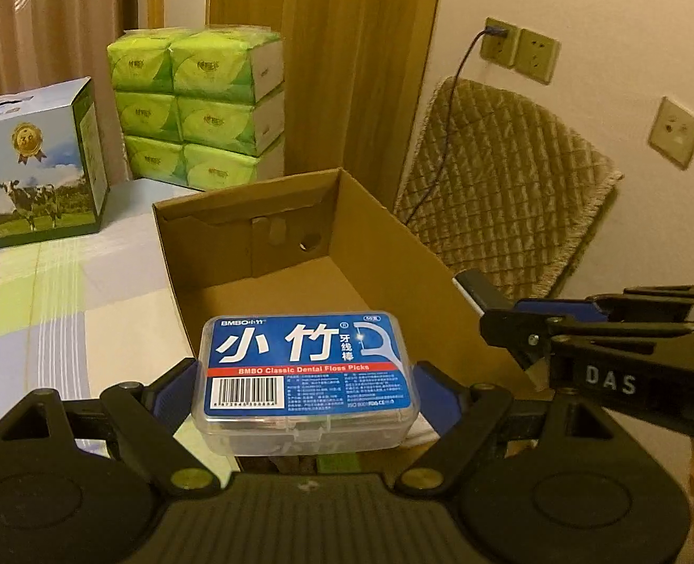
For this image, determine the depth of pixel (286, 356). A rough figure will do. 6 in
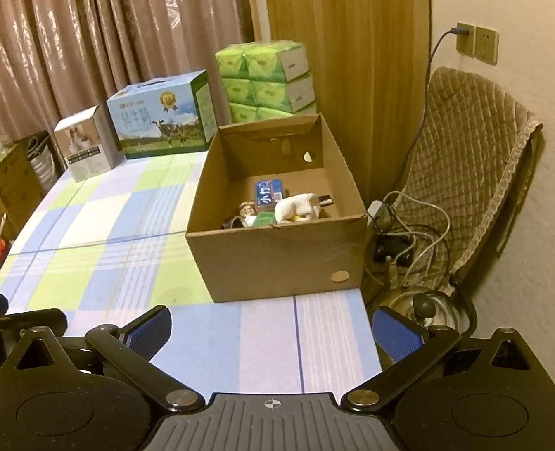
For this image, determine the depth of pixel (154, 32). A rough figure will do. 52 in
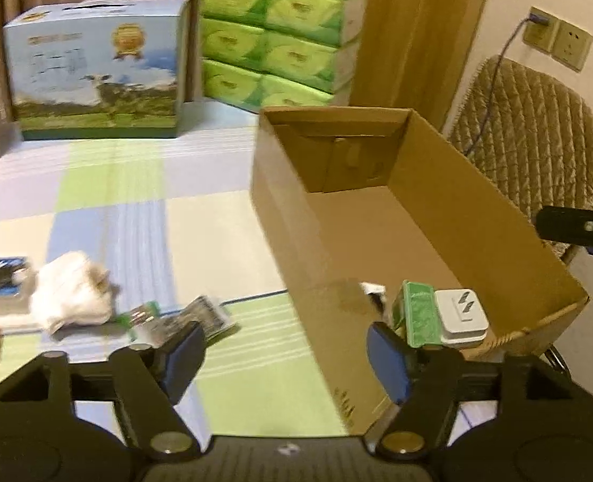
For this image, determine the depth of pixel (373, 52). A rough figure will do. 30 in
